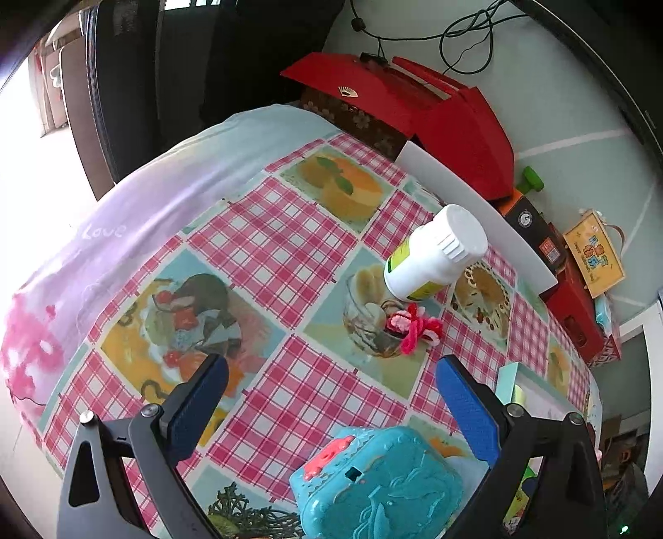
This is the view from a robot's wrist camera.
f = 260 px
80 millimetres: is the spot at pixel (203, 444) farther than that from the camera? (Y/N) Y
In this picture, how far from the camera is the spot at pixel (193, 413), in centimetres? Roughly 7.3 centimetres from the viewpoint.
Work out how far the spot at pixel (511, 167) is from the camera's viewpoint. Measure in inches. Looks like 15.1 inches.
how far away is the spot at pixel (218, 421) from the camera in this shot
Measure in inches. I'd say 5.9 inches.
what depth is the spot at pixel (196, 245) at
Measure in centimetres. The spot at pixel (196, 245) sits about 19.6 centimetres away.
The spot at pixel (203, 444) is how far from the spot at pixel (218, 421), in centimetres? I get 2.3 centimetres.
